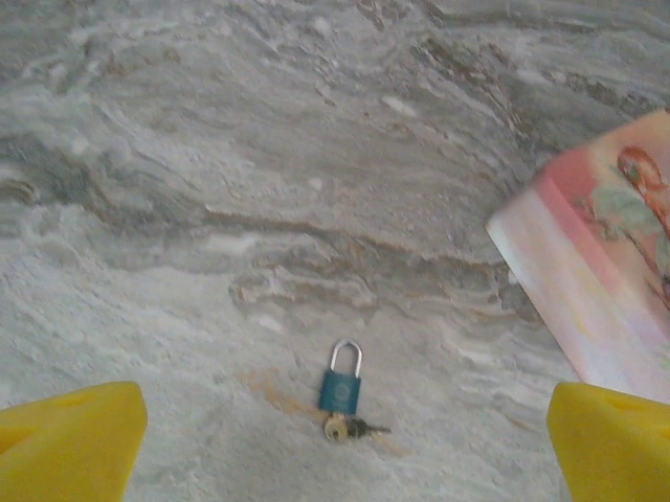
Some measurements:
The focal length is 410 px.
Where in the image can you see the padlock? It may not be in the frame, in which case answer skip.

340,389

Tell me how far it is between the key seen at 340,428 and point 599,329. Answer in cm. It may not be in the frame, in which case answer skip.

18.5

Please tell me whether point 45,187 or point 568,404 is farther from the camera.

point 45,187

